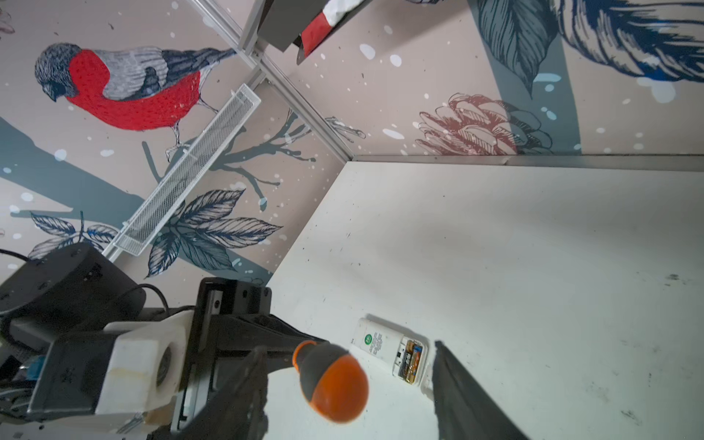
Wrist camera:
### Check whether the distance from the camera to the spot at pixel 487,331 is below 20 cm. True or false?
false

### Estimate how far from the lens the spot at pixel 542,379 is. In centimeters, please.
around 25.2 cm

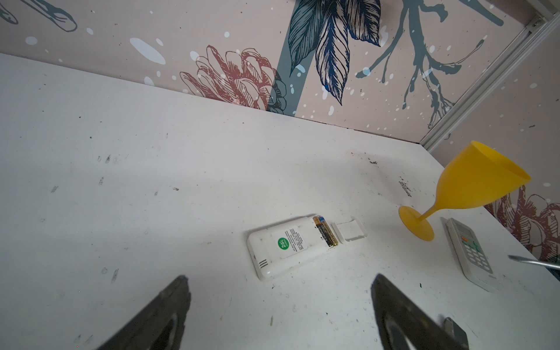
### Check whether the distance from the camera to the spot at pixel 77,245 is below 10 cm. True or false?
false

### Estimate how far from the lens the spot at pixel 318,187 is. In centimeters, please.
around 37.4 cm

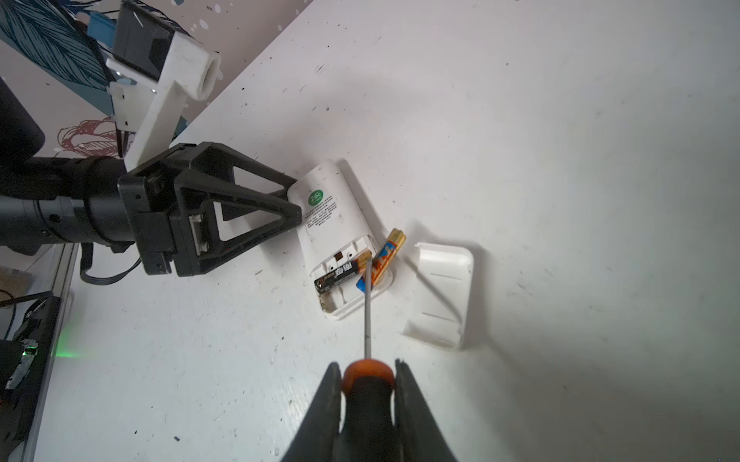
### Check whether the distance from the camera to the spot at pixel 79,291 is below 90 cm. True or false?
true

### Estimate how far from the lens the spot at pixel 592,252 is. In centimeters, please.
around 13.3 cm

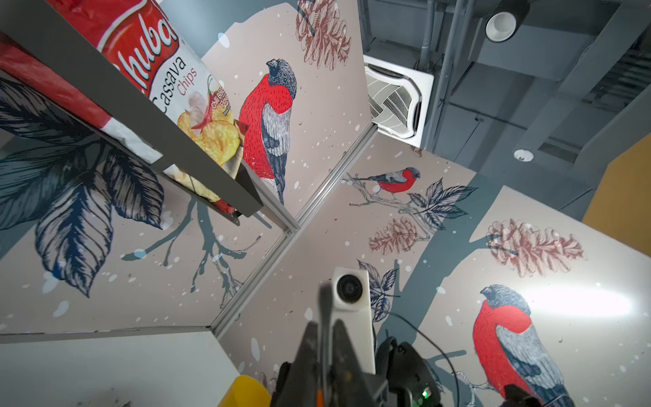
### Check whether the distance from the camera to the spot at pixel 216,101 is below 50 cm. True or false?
true

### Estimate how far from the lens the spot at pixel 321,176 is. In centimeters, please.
around 88.5 cm

